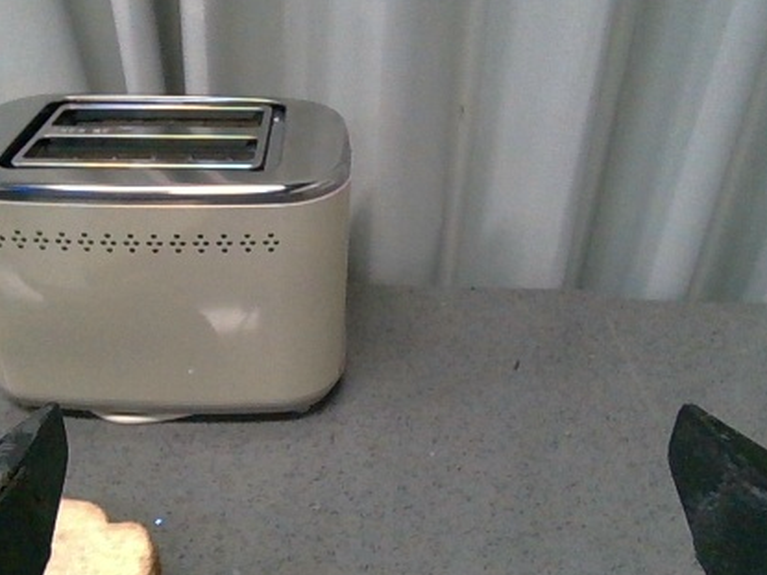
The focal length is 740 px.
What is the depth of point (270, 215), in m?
0.414
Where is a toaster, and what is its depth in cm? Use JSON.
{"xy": [150, 241], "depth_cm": 42.2}
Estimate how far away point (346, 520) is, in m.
0.434
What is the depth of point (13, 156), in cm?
45.1
